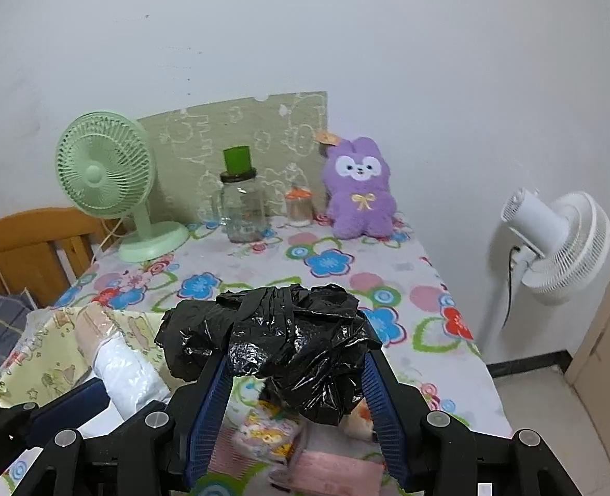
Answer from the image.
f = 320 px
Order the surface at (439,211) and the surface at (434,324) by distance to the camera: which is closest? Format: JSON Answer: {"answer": "surface at (434,324)"}
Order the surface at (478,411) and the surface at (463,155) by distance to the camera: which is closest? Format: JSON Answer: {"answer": "surface at (478,411)"}
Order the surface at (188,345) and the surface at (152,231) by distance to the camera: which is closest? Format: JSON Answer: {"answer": "surface at (188,345)"}
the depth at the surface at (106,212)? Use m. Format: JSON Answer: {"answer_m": 0.532}
